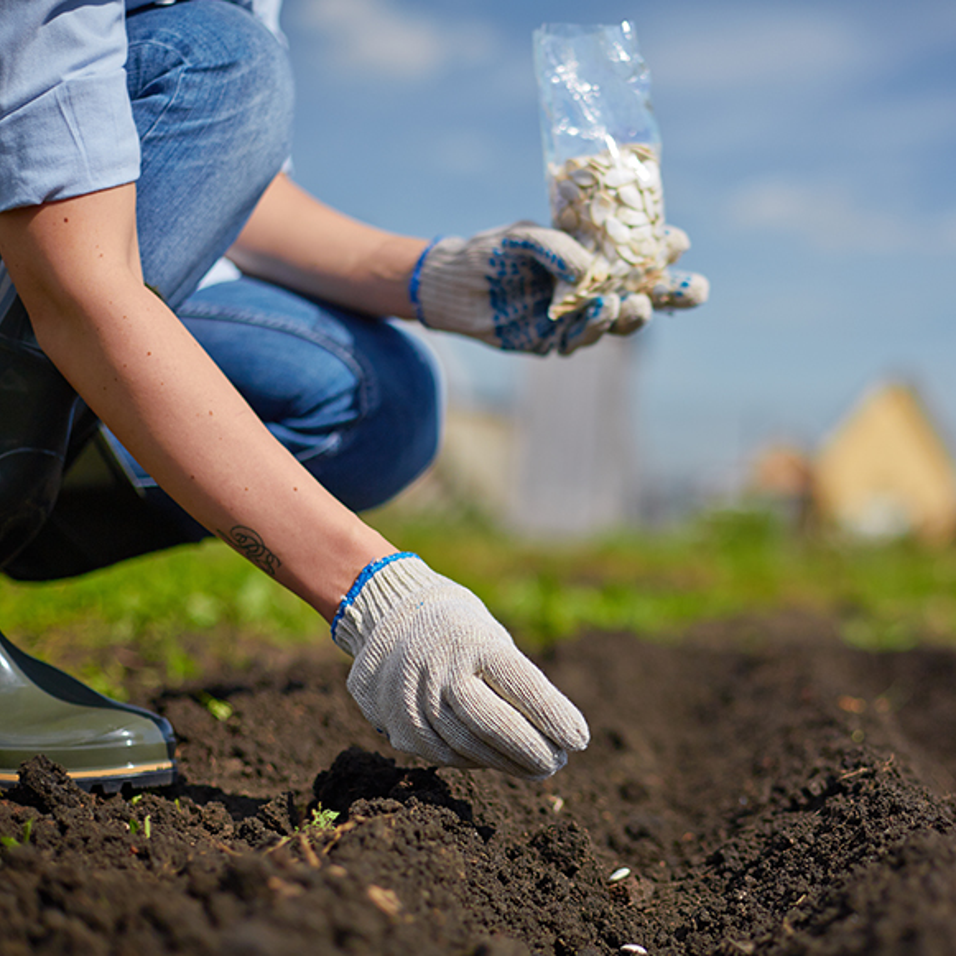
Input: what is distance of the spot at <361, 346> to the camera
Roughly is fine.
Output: Approximately 112 cm.
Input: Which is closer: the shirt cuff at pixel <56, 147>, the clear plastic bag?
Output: The shirt cuff.
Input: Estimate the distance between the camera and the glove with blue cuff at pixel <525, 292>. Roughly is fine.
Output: Approximately 107 cm.
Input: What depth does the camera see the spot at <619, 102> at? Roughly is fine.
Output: Approximately 109 cm.
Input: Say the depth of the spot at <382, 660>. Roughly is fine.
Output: Approximately 83 cm.
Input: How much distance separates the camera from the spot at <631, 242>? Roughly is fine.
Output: Approximately 103 cm.
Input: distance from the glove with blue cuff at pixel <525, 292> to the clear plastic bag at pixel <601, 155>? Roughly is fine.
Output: Approximately 11 cm.
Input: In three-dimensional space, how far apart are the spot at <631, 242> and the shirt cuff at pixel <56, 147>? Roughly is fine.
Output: Approximately 40 cm.
